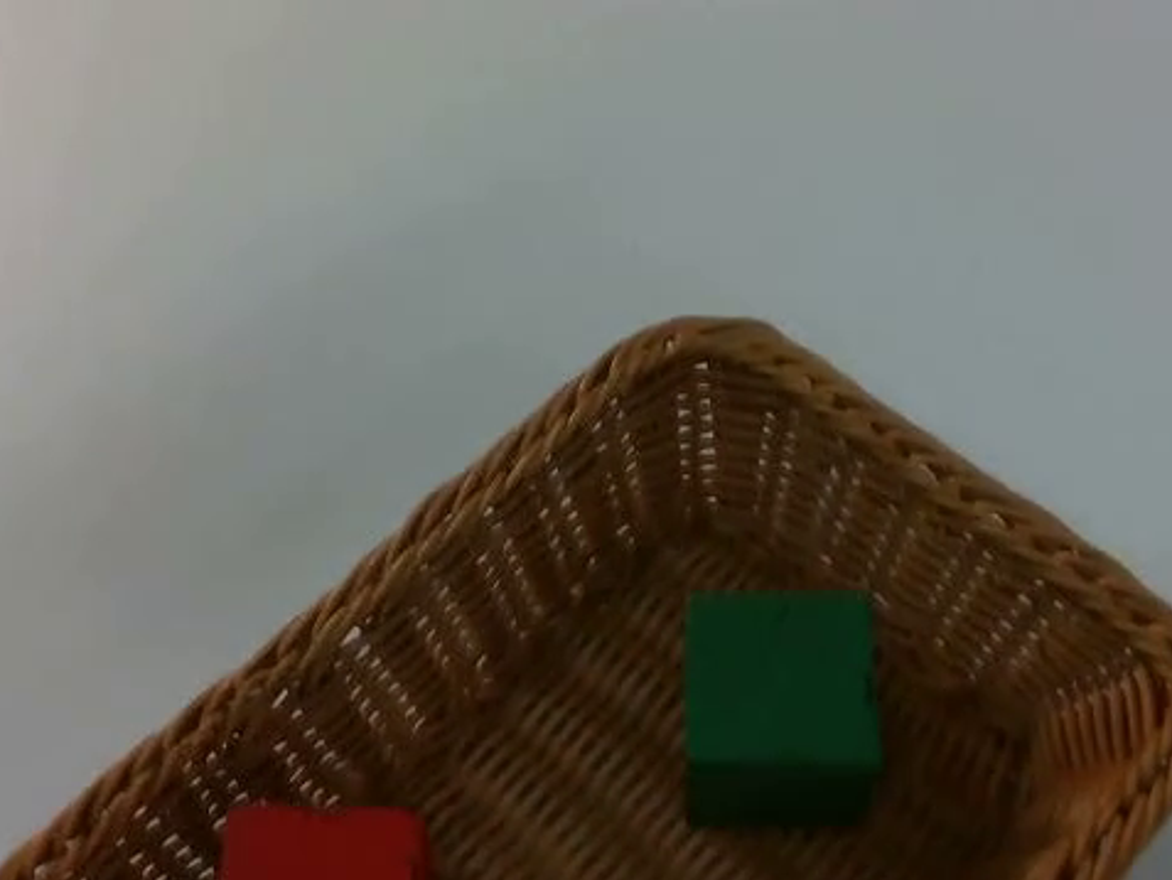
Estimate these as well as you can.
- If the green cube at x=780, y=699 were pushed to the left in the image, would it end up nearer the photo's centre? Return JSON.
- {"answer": "yes"}
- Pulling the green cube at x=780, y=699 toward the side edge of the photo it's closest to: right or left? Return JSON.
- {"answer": "right"}
